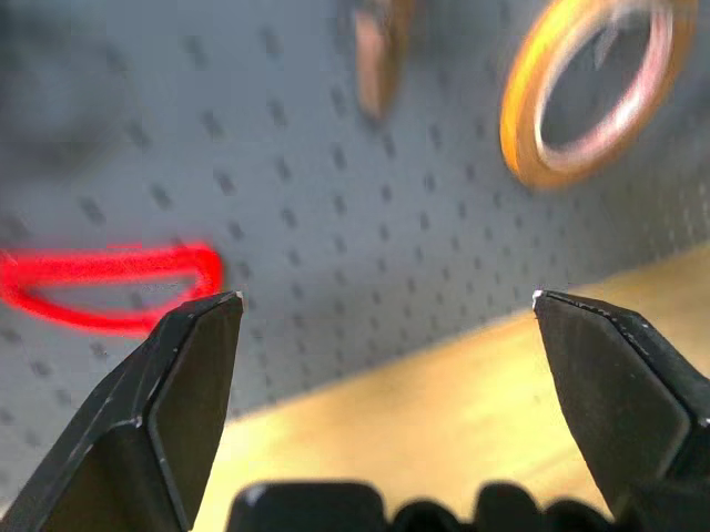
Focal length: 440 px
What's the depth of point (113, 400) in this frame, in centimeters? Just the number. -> 6.3
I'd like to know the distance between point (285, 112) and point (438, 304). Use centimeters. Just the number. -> 16.5
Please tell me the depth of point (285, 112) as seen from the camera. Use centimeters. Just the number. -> 17.3
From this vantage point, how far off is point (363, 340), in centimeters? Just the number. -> 28.1
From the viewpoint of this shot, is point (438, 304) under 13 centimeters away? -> No
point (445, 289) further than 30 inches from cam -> No
